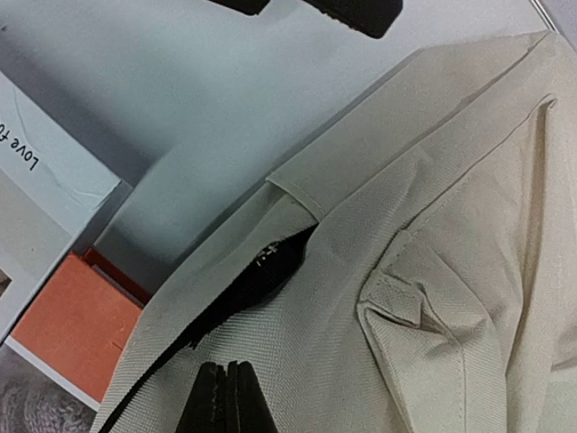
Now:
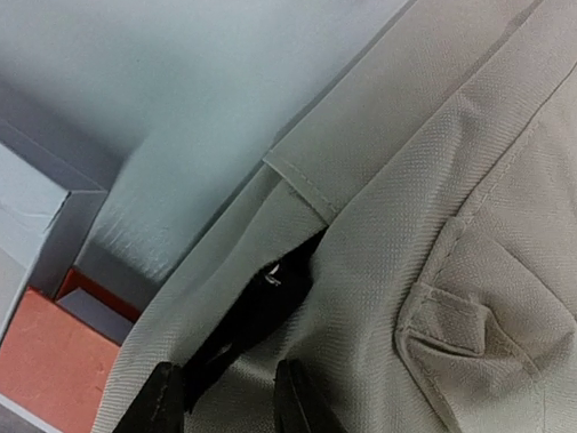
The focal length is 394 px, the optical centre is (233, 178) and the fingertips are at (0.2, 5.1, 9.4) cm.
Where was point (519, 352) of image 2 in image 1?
[445, 331]
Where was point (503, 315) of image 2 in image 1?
[435, 302]
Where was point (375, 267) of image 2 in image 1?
[347, 256]
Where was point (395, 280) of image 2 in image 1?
[360, 266]
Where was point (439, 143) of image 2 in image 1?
[399, 178]
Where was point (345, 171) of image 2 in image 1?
[332, 188]
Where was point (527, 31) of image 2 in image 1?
[474, 107]
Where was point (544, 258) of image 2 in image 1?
[468, 269]
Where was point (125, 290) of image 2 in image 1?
[133, 270]
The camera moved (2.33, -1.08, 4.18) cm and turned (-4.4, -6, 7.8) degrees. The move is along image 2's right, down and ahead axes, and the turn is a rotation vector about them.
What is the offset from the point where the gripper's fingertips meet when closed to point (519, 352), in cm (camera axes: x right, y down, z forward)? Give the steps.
Match in image 1: (445, 331)
Lens distortion: too large to triangulate
Depth by eye: about 7.9 cm
Right of the camera: about 7.6 cm
Down from the camera: about 4.7 cm
Offset = (right, down, depth) - fingertips = (7.6, 4.7, 7.9) - (0.2, 5.1, 9.4) = (7.4, -0.4, -1.5) cm
Between the fingers? no
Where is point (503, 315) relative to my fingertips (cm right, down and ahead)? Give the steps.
Match in image 1: (435, 302)
Lens distortion: too large to triangulate
Depth by eye: about 8.2 cm
Right of the camera: about 7.0 cm
Down from the camera: about 3.6 cm
Offset = (right, down, depth) - fingertips = (7.0, 3.6, 8.2) - (0.2, 5.1, 9.4) = (6.8, -1.5, -1.2) cm
Between the fingers? no
